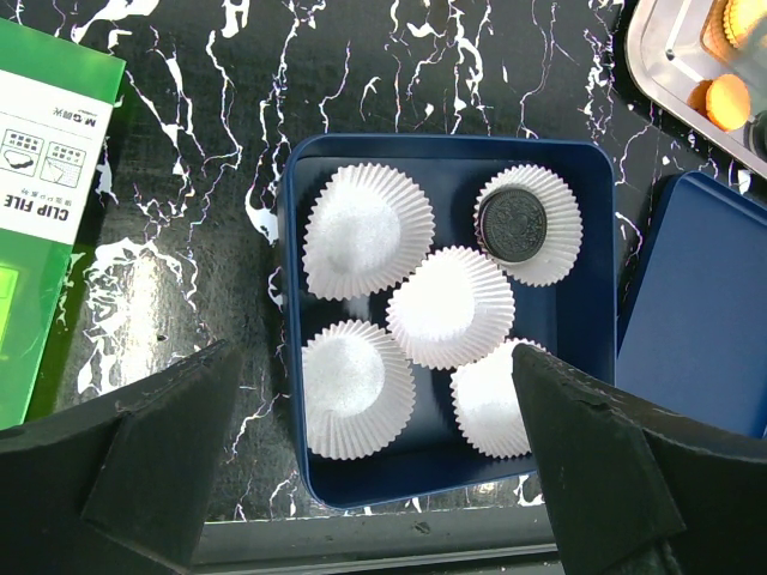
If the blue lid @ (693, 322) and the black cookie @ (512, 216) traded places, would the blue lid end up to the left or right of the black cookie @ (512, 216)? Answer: left
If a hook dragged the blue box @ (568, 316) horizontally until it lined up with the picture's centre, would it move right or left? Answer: left
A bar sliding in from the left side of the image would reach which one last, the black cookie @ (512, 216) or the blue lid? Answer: the blue lid
